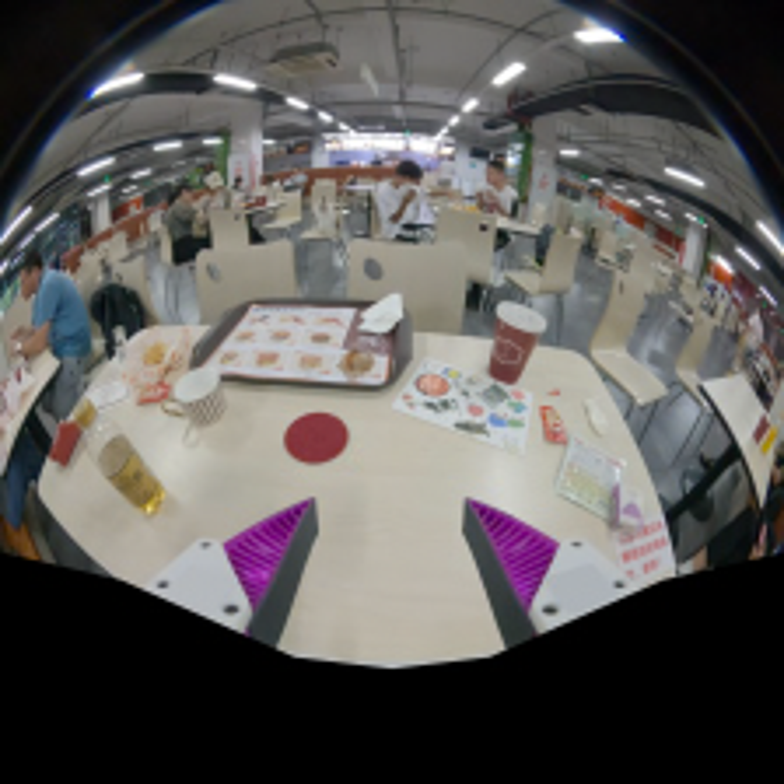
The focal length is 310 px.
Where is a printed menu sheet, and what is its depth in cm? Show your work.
Pixel: (477, 407)
Opposite edges: (412, 383), (527, 425)
Span in the image = √((527 - 412)² + (425 - 383)²) = 122 px
Real span ≈ 20.3 cm
Depth = focal length · real span / span in the image = 310 · 20.3 / 122 = 51.6 cm
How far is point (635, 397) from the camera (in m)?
1.014
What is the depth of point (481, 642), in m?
0.218
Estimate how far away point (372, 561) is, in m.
0.290
